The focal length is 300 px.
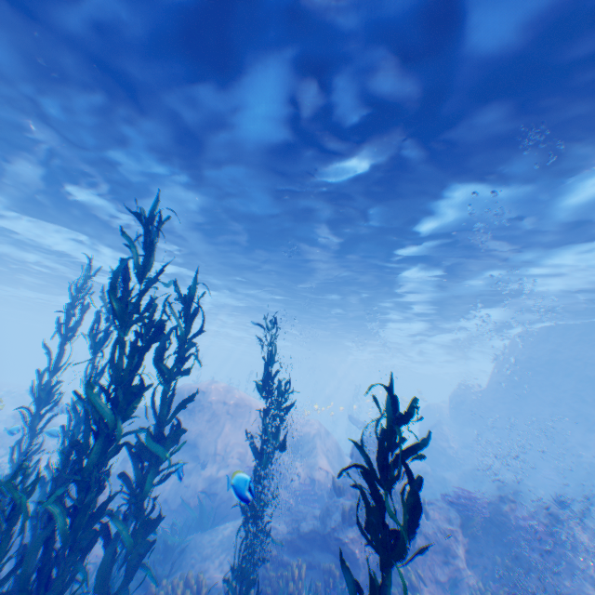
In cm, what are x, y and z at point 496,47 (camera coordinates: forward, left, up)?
(579, -388, 486)

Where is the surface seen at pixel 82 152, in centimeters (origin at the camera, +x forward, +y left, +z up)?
(1041, 753, 506)

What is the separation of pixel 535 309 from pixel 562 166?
13806mm

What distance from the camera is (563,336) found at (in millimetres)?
20500

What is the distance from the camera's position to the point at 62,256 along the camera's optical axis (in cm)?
2150

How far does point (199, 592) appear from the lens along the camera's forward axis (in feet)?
25.4

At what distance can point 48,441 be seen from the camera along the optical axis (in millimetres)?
19141

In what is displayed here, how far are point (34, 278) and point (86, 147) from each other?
2690 centimetres

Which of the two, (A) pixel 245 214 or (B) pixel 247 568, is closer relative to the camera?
(B) pixel 247 568

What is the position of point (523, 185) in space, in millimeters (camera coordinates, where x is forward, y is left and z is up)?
(9078, -6908, 3418)

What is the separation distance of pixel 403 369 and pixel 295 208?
190 feet

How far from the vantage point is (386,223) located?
12.0m

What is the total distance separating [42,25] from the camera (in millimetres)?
6539

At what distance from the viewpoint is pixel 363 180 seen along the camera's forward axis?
9828 mm

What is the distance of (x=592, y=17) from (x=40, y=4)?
10.5 meters

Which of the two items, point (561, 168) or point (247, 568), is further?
point (561, 168)

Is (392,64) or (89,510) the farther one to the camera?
(392,64)

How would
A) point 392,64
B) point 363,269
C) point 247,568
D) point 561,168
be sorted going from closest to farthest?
1. point 247,568
2. point 392,64
3. point 561,168
4. point 363,269

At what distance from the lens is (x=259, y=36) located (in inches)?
243

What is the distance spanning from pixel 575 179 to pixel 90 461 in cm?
1326

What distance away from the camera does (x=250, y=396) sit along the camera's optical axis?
18781 mm

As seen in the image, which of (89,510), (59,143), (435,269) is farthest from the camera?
(435,269)

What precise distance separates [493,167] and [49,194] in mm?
17566
